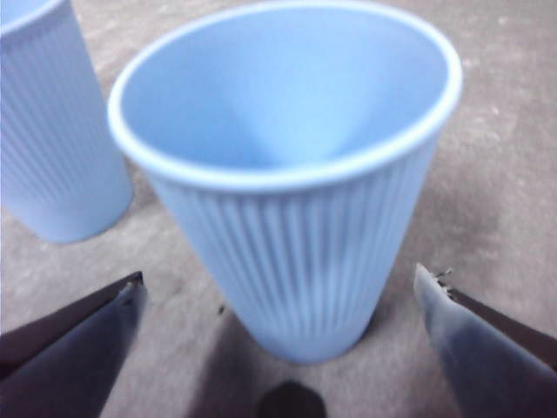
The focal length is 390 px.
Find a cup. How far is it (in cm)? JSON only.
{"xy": [300, 196], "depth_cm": 7.3}
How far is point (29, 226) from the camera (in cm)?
20.1
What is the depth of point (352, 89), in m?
0.124
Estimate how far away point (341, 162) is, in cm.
7.0
